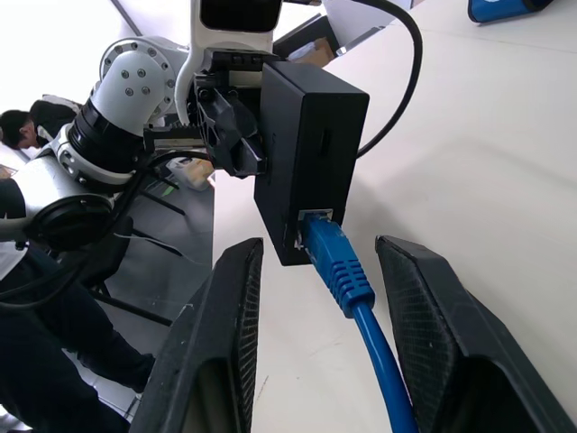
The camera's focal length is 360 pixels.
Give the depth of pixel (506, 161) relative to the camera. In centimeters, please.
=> about 25.1 centimeters
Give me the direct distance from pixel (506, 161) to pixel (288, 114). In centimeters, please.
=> about 21.2 centimeters
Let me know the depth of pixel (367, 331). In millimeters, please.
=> about 84 millimeters
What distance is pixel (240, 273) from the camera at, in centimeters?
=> about 7.4 centimeters
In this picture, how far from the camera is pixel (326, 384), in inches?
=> about 7.9 inches
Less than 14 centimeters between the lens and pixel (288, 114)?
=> yes
